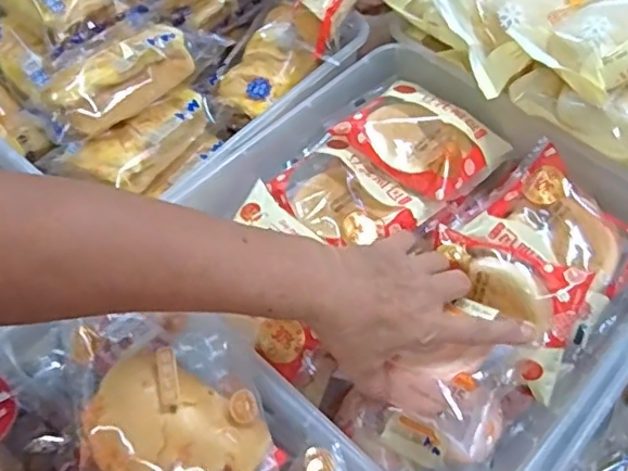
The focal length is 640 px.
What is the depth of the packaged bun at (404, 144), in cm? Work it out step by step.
Opposite edges: (362, 106), (467, 194)
Physical size ~ 10.3 cm
Apparent size = sqrt((467 - 362)**2 + (194 - 106)**2) = 137 px
Distance = focal length * physical size / apparent size = 640 * 10.3 / 137 = 48.1 cm
